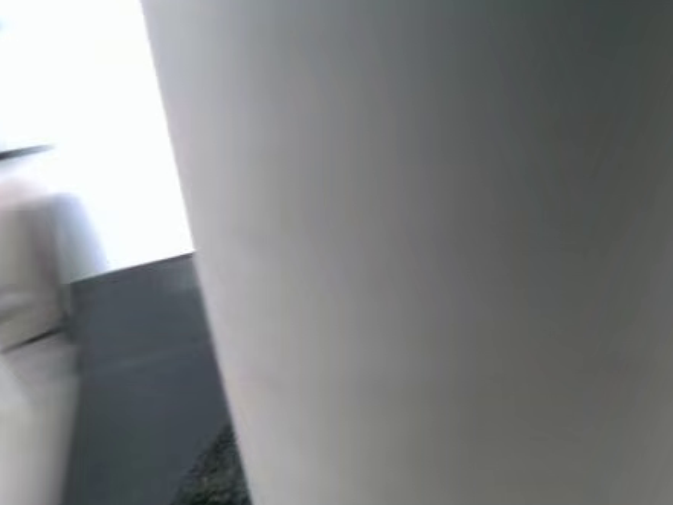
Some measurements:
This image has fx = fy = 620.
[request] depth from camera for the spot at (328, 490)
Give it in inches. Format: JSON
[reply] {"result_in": 2.3}
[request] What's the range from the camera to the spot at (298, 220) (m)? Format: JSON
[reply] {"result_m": 0.048}
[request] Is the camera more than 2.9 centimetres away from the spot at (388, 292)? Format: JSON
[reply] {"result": true}
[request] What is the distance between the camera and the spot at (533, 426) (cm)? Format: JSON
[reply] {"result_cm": 5.0}
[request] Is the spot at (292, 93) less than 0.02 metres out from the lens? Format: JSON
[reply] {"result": false}
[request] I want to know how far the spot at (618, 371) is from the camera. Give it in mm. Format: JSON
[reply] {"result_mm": 47}
